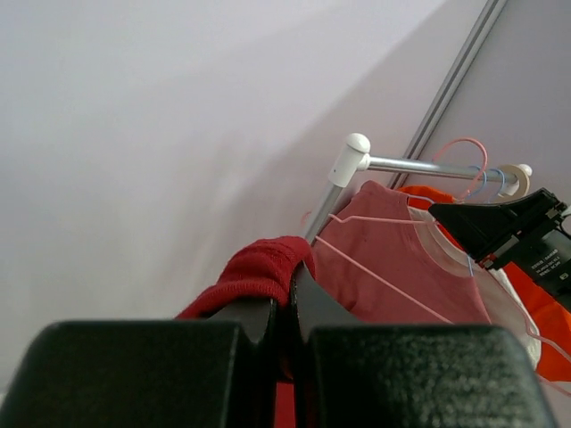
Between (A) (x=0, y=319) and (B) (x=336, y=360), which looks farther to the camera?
(A) (x=0, y=319)

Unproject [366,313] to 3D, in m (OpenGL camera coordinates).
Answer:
(0.186, -0.231, -0.834)

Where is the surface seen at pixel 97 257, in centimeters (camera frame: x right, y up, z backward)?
(-29.5, -6.3, -53.6)

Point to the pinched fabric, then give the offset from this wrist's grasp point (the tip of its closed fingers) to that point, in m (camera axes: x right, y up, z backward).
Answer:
[263, 267], offset (-0.006, 0.002, 0.041)

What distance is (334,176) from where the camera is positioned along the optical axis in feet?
1.399

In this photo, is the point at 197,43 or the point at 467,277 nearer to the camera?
the point at 197,43

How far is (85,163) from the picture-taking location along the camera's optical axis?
43.4 centimetres

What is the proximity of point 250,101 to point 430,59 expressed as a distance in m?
0.423

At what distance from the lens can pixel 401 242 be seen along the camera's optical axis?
0.736 meters

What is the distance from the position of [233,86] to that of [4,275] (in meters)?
0.402

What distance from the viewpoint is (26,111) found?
0.365 meters

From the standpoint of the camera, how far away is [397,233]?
0.743m

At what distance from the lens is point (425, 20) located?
0.632 m

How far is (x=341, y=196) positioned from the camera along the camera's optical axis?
838mm

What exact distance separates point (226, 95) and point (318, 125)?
20.5cm

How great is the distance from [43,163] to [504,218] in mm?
532

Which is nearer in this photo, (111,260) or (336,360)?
(336,360)

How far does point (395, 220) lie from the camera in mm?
732
